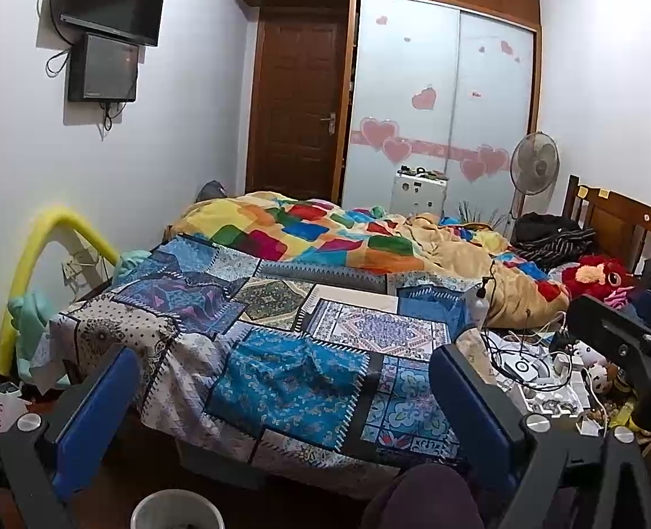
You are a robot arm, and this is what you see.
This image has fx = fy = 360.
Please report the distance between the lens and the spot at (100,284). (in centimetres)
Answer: 148.3cm.
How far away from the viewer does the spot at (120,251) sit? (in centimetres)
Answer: 165.2cm.
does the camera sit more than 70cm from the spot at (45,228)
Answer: Yes.
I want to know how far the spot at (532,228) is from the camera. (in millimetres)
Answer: 1626mm.
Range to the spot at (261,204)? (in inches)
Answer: 55.8in.
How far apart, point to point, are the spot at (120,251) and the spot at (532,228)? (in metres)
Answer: 2.178m.
